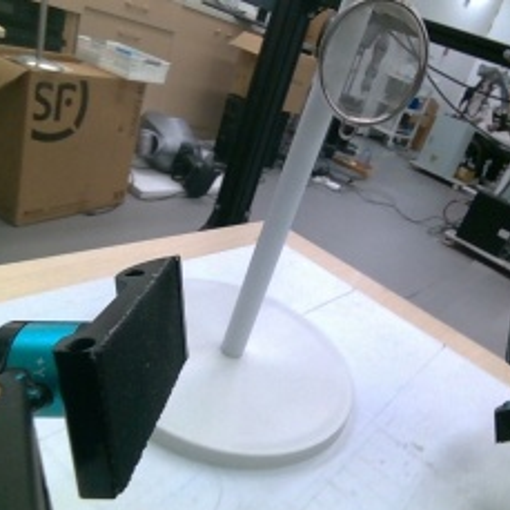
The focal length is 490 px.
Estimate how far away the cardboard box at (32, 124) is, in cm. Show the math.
True size ≈ 50.6 cm
Edges: (17, 224), (41, 70)
Size in pixels = √((41 - 17)² + (224 - 70)²) = 156 px
Distance from the camera = focal length · true size / size in pixels = 490 · 50.6 / 156 = 158.9 cm
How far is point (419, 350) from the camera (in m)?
0.521
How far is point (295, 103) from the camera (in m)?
3.203
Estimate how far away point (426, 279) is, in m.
2.464
